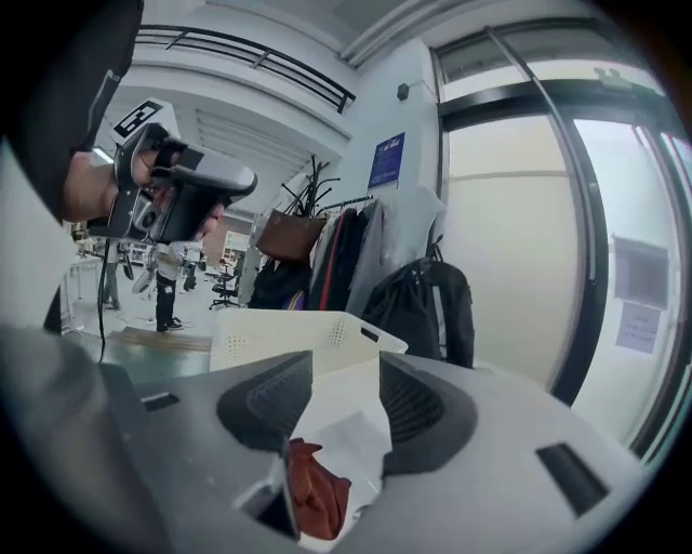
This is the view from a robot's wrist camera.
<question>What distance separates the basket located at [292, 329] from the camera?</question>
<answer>It's roughly 415 millimeters from the lens.</answer>
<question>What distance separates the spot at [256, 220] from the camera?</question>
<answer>It's roughly 1959 millimeters from the lens.</answer>
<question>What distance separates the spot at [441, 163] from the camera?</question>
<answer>It's roughly 952 millimeters from the lens.</answer>
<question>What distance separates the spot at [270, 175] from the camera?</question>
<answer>It's roughly 2751 millimeters from the lens.</answer>
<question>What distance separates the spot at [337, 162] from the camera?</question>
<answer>It's roughly 1677 millimeters from the lens.</answer>
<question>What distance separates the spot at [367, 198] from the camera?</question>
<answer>It's roughly 951 millimeters from the lens.</answer>
